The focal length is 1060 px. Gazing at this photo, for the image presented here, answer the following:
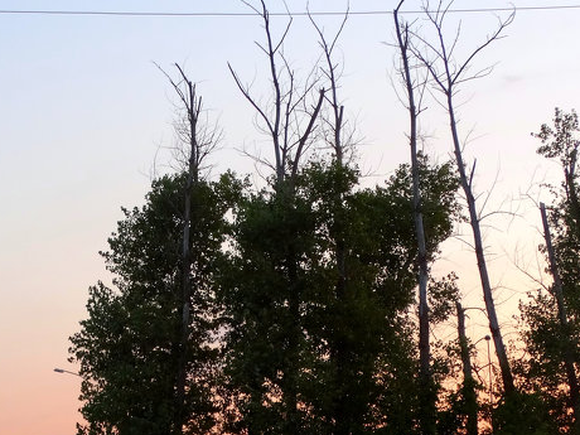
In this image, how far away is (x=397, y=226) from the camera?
1529 inches

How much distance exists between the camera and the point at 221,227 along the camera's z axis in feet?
139

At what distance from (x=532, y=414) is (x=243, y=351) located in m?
8.81

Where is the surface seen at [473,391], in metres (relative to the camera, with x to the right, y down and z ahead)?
(5.53, 5.32, 32.91)

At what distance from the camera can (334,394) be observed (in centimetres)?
3235

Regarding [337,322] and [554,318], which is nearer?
[337,322]

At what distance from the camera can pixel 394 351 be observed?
111 feet

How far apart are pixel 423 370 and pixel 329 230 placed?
5505 millimetres

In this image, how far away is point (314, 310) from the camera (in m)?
33.9

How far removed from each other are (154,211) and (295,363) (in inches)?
462

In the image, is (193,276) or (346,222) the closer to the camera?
(346,222)

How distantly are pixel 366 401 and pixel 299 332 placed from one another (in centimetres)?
297

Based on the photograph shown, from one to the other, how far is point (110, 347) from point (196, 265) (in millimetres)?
4995

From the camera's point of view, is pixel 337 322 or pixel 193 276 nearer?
pixel 337 322

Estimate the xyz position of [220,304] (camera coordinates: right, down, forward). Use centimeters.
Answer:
(-258, 322, 3906)

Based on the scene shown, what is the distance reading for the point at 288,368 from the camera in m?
32.7

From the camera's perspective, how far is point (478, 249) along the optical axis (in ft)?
112

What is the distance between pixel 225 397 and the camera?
3847 centimetres

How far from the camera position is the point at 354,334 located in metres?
33.7

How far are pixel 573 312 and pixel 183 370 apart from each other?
45.2ft

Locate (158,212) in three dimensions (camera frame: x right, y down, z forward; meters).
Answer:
(-5.21, -0.20, 41.80)
